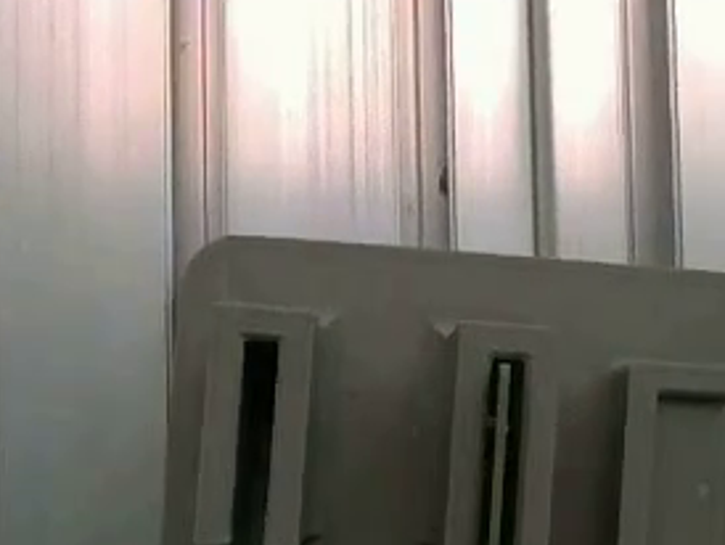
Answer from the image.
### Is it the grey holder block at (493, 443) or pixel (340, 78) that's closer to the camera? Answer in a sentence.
I'd say the grey holder block at (493, 443).

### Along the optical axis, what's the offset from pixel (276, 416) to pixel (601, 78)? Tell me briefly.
By about 39mm.

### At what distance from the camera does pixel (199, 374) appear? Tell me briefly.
Estimated at 169mm.

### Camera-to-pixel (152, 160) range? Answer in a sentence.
It's roughly 187mm from the lens.

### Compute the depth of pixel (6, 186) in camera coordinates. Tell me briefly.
186mm from the camera.

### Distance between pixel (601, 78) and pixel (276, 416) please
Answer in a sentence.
It's about 87mm.

